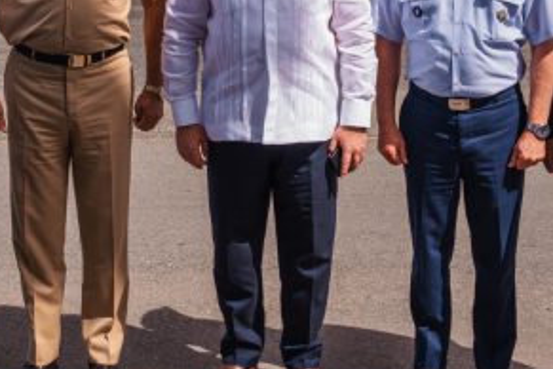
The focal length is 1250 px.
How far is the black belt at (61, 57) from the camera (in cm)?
427.7
